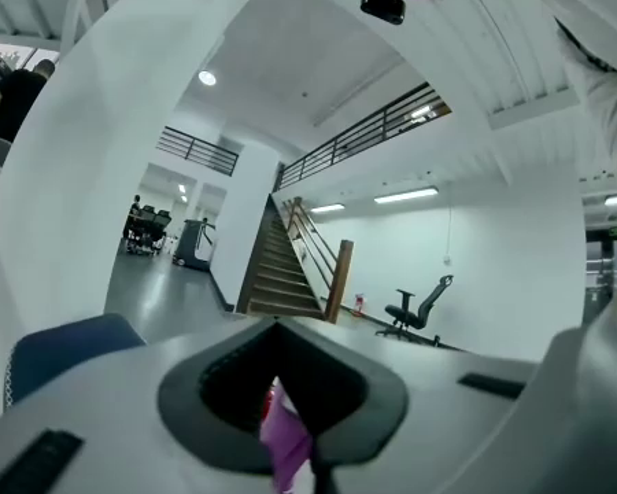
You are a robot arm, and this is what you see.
<question>the depth at the spot at pixel (217, 151), in m? Return JSON.</question>
<answer>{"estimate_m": 5.21}</answer>
<question>In the actual world, the spot at pixel (198, 103) is how far from the spot at pixel (217, 151), in m? Return JSON.</question>
<answer>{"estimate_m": 1.65}</answer>
<question>Checking: how far is the spot at pixel (405, 320) from the spot at pixel (151, 43), in m? Return JSON.</question>
<answer>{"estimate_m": 3.18}</answer>
<question>Compare the spot at pixel (156, 107) with the spot at pixel (443, 279): which one is closer to the camera? Return JSON.</question>
<answer>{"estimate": "spot at pixel (156, 107)"}</answer>
<question>Say the depth of the spot at pixel (136, 268). Measure in m. Return JSON.</question>
<answer>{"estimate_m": 2.45}</answer>
<question>Which is the more faraway one, the spot at pixel (405, 320) or the spot at pixel (198, 103)? Return JSON.</question>
<answer>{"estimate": "spot at pixel (198, 103)"}</answer>
<question>What's the range from the camera to the spot at pixel (151, 43), in m? Return JSON.</question>
<answer>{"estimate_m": 0.22}</answer>
<question>I need the actual distance from the spot at pixel (136, 268) to the spot at pixel (156, 107), not the on-screen one. Measure in m. Return JSON.</question>
<answer>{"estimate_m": 3.09}</answer>
